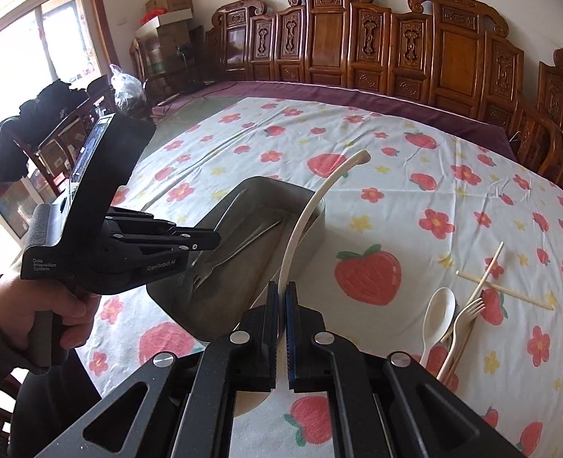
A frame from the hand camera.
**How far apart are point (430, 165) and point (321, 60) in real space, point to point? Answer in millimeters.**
Roughly 1103 mm.

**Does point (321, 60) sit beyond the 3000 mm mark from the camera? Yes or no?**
No.

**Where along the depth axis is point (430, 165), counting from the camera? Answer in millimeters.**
Roughly 394 mm.

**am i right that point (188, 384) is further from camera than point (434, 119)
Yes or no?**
No.

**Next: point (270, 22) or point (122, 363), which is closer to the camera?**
Point (122, 363).

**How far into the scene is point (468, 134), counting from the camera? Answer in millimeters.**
Roughly 693 mm.

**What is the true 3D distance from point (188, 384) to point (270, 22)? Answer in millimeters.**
Roughly 1732 mm.

